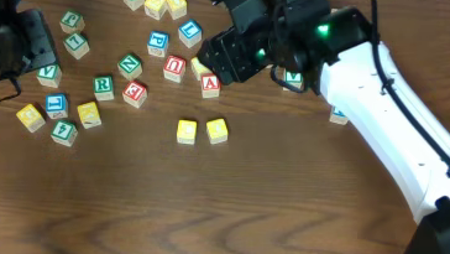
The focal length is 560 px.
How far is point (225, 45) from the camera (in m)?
0.701
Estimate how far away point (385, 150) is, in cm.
51.8
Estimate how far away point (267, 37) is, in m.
0.674
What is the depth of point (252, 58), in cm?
71.0
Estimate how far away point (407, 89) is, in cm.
51.7
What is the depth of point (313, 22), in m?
0.575
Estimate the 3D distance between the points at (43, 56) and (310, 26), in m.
0.309
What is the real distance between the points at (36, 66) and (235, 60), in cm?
24.2
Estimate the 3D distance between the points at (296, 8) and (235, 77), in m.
0.142
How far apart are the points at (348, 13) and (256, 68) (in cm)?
17.8
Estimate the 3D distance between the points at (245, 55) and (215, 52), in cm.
3.8
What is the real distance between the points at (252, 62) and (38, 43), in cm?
26.3
